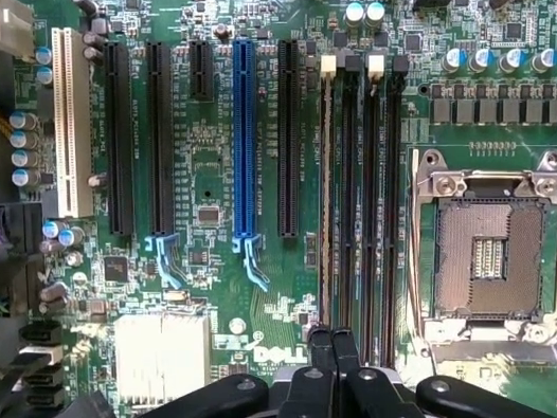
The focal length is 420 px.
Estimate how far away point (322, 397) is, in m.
0.10
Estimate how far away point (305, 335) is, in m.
0.21
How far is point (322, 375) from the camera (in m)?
0.11
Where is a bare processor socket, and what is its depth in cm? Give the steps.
Location: (490, 255)
Opposite edges: (487, 318), (491, 199)
Size in the image = √((491 - 487)² + (318 - 199)²) = 119 px
Actual size ≈ 5.7 cm
Distance from the camera = focal length × actual size / size in the image = 420 × 5.7 / 119 = 20.1 cm
